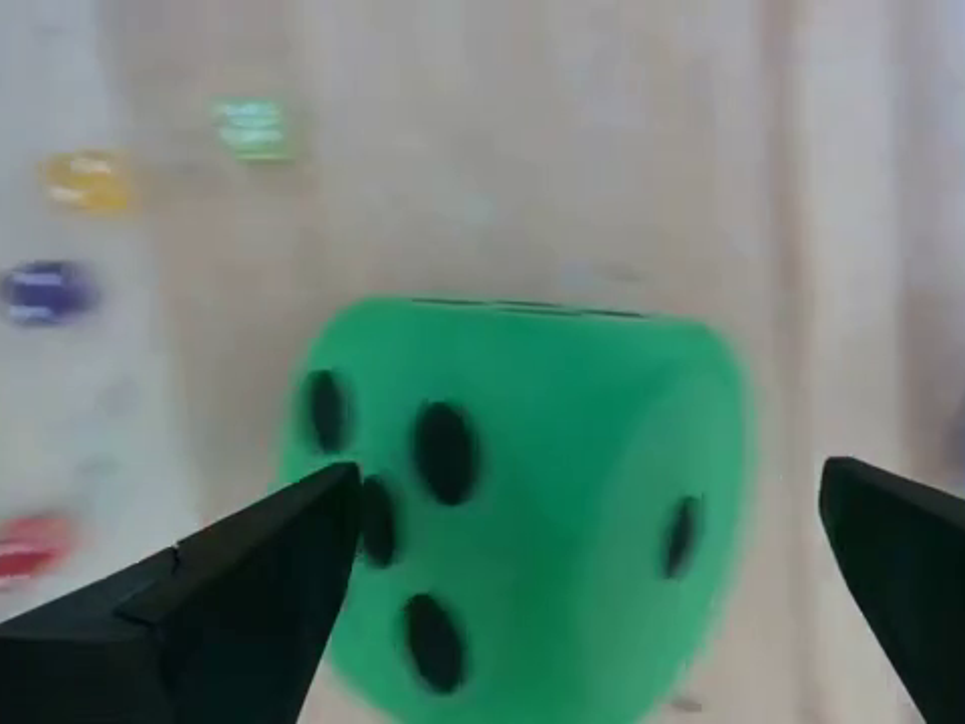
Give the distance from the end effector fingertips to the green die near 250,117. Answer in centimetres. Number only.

13.0

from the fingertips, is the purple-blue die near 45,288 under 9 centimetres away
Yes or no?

No

